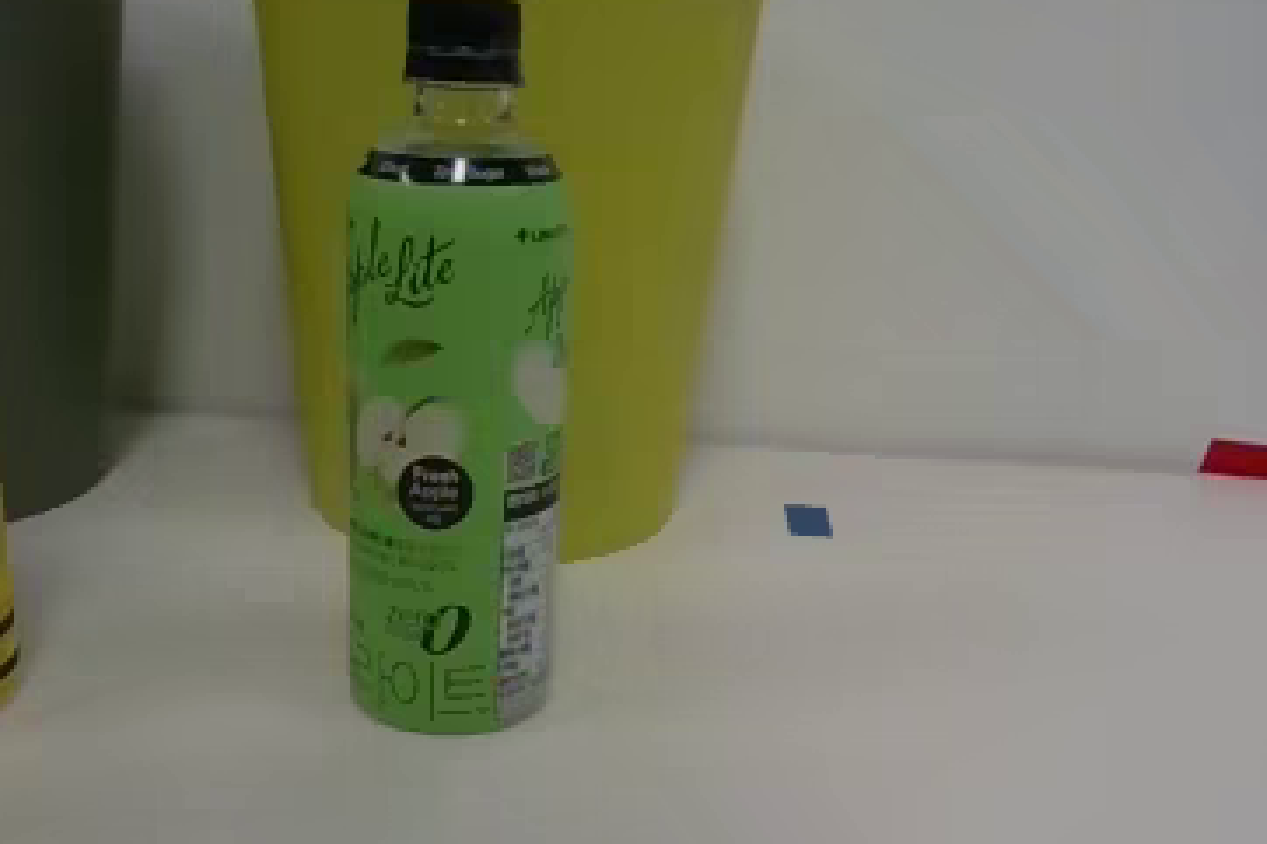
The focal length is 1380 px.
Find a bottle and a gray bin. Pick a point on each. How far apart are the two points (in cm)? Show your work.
Bottle: pixel (460, 264), depth: about 35.6 cm
Gray bin: pixel (22, 47), depth: about 48.8 cm
Difference across the image: about 20.1 cm
Depth difference = 48.8 - 35.6 = 13.2 cm
Straight-line distance = sqrt(difference across the image^2 + depth difference^2) = sqrt(20.1^2 + 13.2^2) = 24.0 cm
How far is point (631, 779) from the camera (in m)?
0.402
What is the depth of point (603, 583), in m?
0.531
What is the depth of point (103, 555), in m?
0.528
